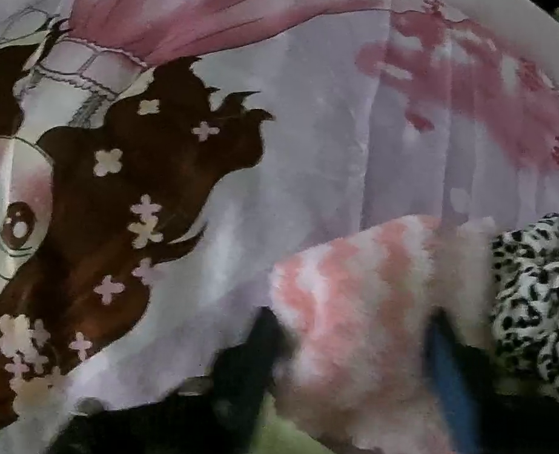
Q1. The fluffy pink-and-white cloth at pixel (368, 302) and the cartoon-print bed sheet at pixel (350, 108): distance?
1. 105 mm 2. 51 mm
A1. 1

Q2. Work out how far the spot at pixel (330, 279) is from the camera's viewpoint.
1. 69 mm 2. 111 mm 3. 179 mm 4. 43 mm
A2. 2

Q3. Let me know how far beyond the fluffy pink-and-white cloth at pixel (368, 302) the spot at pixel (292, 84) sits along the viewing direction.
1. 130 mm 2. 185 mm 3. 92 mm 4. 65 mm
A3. 4

